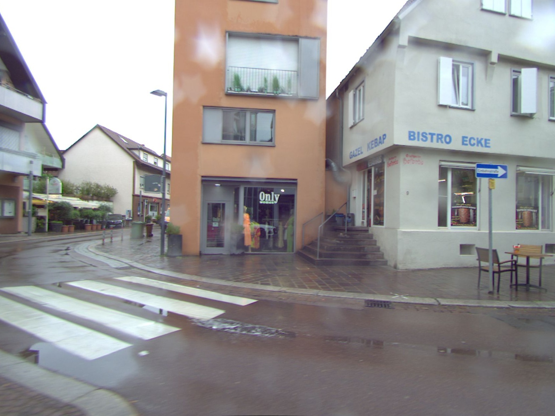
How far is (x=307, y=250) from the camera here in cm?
1340

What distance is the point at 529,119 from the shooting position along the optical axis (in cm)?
1130

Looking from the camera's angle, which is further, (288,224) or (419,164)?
(288,224)

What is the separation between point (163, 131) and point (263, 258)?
20.0ft

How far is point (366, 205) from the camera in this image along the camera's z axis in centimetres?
1321

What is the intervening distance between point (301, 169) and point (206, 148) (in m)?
3.78

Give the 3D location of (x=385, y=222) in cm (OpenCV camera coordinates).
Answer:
(336, 45, 1075)

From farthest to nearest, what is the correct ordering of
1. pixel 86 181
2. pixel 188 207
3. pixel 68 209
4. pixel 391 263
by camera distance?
pixel 86 181, pixel 68 209, pixel 188 207, pixel 391 263

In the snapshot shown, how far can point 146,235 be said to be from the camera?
71.9 feet

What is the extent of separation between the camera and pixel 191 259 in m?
12.9

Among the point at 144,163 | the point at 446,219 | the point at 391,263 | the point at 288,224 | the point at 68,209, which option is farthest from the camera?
the point at 144,163

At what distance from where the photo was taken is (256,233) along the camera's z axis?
13621mm

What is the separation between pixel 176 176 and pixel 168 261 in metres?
3.84

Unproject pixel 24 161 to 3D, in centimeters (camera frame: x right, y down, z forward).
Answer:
(-1574, -279, 2068)

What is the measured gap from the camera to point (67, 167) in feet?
126

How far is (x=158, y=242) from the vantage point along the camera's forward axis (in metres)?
12.8

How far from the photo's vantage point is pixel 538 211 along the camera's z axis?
11.8 metres

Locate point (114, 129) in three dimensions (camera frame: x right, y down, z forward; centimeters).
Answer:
(-2028, -930, 4174)

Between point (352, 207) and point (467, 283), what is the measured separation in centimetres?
465

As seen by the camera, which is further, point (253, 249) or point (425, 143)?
point (253, 249)

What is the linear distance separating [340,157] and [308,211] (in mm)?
2535

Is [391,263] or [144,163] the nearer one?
[391,263]

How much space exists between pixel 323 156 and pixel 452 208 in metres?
5.19
